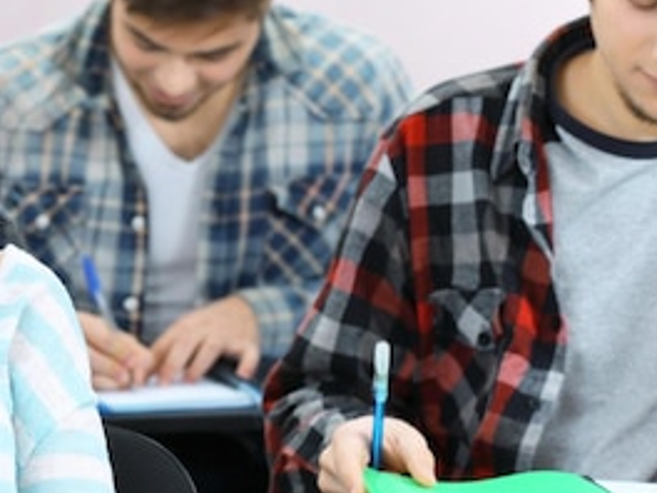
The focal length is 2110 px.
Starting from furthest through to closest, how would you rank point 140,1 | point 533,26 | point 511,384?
point 533,26 > point 140,1 > point 511,384

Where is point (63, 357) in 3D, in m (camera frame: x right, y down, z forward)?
(-0.22, 0.09, 1.72)

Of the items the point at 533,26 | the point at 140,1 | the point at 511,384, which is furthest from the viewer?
the point at 533,26

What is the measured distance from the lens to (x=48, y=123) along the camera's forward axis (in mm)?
3180

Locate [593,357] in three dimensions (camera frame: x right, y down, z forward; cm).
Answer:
(27, 11, 212)

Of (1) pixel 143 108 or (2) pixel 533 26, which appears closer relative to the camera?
(1) pixel 143 108

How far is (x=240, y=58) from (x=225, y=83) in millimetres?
48

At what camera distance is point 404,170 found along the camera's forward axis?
7.18 ft

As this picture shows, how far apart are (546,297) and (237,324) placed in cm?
93

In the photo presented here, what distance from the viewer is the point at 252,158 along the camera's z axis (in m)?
3.20

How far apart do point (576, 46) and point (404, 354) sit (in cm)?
39

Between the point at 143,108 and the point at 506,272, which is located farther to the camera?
the point at 143,108

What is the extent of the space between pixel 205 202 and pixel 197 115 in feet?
0.47

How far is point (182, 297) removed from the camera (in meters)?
3.20

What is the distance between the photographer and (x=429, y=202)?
7.13ft

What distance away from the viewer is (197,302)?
3.18 m

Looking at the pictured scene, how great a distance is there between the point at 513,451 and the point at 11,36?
2352 millimetres

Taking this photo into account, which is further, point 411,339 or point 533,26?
point 533,26

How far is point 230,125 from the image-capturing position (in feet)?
10.5

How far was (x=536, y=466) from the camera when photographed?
2097 mm

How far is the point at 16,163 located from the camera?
10.4ft

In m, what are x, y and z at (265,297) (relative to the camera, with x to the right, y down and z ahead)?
(-0.09, 0.07, 3.07)

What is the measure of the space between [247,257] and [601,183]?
1077mm
